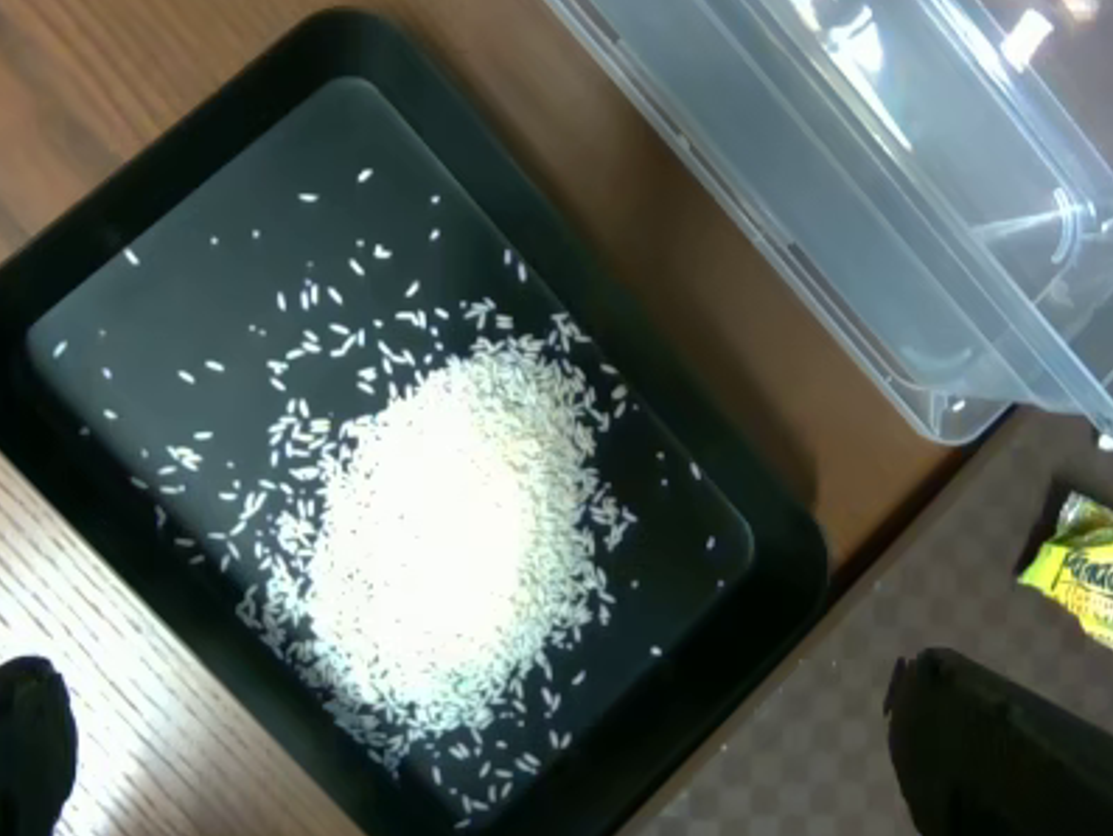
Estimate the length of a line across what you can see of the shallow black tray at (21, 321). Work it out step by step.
Physical span ≈ 29.3 cm
Opposite edges: (130, 164), (689, 755)
Apparent span = sqrt((689 - 130)^2 + (755 - 164)^2) = 813 px
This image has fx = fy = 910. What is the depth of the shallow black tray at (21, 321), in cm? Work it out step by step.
Depth = focal length * physical span / apparent span = 910 * 29.3 / 813 = 32.8 cm
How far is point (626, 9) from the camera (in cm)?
33.4
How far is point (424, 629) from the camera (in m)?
0.338
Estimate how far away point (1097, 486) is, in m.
0.383
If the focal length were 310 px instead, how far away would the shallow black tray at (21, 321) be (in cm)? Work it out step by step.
Depth = focal length * physical span / apparent span = 310 * 29.3 / 813 = 11.2 cm
